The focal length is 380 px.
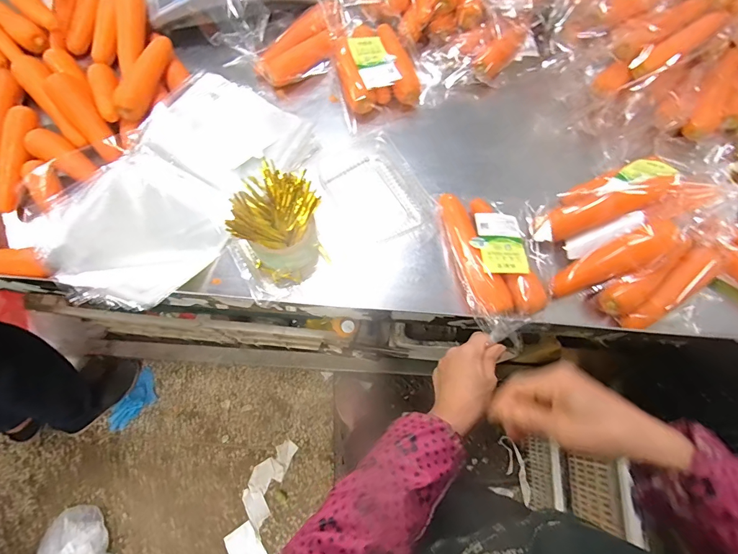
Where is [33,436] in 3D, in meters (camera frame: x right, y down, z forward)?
(-1.044, 0.496, 1.185)

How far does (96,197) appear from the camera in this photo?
1.742 feet

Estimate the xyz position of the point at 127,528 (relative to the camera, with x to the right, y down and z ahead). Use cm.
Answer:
(-71.6, 74.7, 112.8)

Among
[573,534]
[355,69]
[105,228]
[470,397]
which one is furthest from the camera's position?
[355,69]

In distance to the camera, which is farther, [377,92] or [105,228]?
[377,92]

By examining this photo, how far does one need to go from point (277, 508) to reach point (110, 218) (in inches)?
40.66

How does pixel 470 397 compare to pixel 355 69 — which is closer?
pixel 470 397

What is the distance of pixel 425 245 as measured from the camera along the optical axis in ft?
1.945

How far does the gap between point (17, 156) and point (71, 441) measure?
1060 millimetres

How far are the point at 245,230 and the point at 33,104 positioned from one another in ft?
1.535

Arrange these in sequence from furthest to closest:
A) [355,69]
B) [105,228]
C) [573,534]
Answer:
1. [355,69]
2. [105,228]
3. [573,534]

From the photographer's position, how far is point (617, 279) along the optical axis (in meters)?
0.518

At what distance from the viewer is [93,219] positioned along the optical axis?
0.526 meters

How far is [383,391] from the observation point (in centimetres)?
129.0

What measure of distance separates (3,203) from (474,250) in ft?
2.270

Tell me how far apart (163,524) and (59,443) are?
43.2cm

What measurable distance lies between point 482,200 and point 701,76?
18.20 inches

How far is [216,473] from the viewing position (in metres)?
1.214

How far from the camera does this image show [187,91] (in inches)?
25.07

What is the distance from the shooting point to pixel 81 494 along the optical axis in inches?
46.05

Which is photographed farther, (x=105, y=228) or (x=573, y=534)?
(x=105, y=228)

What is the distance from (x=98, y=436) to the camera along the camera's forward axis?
1219 millimetres

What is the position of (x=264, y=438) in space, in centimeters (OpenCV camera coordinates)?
(-34.7, 53.6, 125.9)
